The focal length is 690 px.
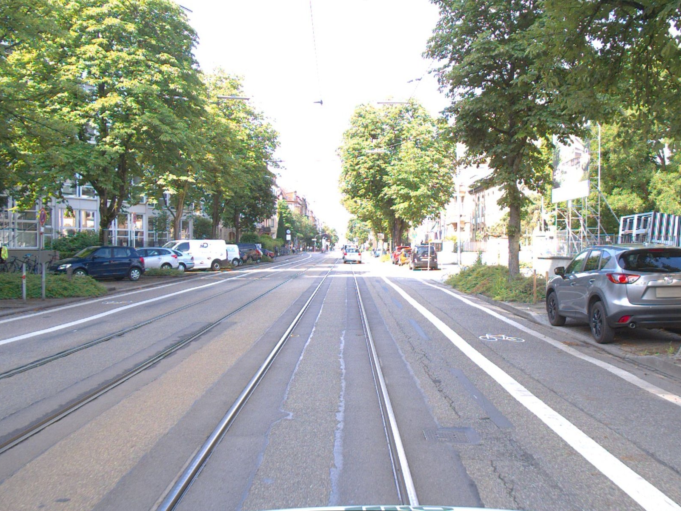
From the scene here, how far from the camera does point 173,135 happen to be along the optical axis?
30.2 m

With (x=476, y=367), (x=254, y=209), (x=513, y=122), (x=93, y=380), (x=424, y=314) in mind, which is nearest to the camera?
(x=93, y=380)

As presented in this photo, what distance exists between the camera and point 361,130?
7051 cm

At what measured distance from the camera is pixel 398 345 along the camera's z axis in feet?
37.7

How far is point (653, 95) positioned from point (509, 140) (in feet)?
30.4

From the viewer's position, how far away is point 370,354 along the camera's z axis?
1025 cm

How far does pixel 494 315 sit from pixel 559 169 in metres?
16.3

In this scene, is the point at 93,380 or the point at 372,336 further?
the point at 372,336

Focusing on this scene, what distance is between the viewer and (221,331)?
13410mm

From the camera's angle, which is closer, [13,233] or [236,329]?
[236,329]

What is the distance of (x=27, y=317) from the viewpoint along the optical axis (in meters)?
17.6

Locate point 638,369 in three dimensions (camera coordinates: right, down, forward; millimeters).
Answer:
(4300, 1566, 9803)

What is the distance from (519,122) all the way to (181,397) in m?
17.3

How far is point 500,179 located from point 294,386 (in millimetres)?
16111

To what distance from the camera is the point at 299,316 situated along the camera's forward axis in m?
16.2

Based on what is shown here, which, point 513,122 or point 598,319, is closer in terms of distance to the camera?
point 598,319

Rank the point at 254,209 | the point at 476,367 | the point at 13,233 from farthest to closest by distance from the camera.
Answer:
the point at 254,209, the point at 13,233, the point at 476,367

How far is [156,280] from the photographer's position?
34.3 m

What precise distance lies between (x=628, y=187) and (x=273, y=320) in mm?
34013

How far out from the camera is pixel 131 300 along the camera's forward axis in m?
22.2

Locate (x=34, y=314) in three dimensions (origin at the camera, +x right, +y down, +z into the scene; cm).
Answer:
(-781, 145, 1783)

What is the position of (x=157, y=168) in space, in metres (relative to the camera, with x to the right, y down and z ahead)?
(-10.24, -4.63, 38.75)

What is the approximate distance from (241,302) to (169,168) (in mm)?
19112
